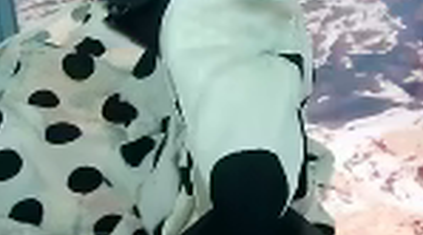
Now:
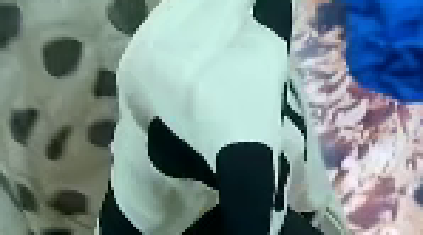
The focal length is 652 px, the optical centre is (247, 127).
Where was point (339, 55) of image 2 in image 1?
out of view
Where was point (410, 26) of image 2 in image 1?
out of view
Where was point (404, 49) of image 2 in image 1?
out of view
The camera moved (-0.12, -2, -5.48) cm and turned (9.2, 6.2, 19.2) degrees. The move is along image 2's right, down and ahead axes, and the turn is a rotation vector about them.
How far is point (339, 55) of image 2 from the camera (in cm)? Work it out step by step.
Same point in image 1: out of view, so can't triangulate
Depth by eye ≈ 76.1 cm
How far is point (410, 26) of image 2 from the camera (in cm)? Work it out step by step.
Same point in image 1: out of view, so can't triangulate
Depth by eye ≈ 72.0 cm
